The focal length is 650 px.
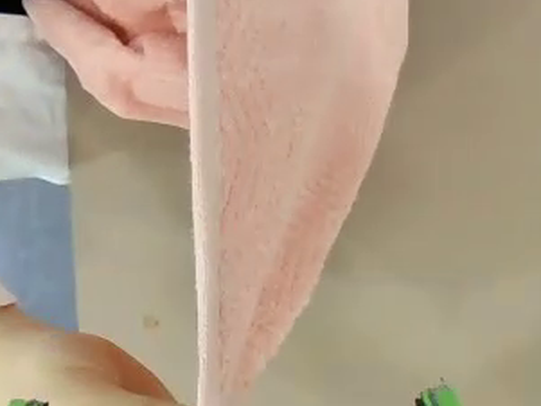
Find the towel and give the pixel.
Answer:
[283, 58]

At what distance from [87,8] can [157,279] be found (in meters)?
0.29

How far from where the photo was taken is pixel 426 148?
1.807 feet

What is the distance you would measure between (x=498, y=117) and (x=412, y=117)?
0.244ft

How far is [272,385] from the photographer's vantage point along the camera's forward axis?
0.65 meters

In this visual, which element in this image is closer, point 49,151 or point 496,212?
point 496,212

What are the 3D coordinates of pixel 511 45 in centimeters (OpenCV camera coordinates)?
(20.0, -13.1, 50.7)

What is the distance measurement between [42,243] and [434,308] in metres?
1.54

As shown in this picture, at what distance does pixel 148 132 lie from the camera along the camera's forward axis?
648mm

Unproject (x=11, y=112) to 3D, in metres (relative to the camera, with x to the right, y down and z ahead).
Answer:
(-0.259, -0.093, 0.616)

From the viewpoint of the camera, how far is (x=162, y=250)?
0.67 meters

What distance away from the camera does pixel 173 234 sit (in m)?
0.66

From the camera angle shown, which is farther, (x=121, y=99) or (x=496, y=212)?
(x=121, y=99)

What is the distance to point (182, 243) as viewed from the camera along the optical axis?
65.9cm

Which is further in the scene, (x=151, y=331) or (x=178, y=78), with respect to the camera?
(x=151, y=331)

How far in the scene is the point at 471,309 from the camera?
56.1 centimetres

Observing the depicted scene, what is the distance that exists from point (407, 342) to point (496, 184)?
0.17 m

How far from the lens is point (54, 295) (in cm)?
188.6
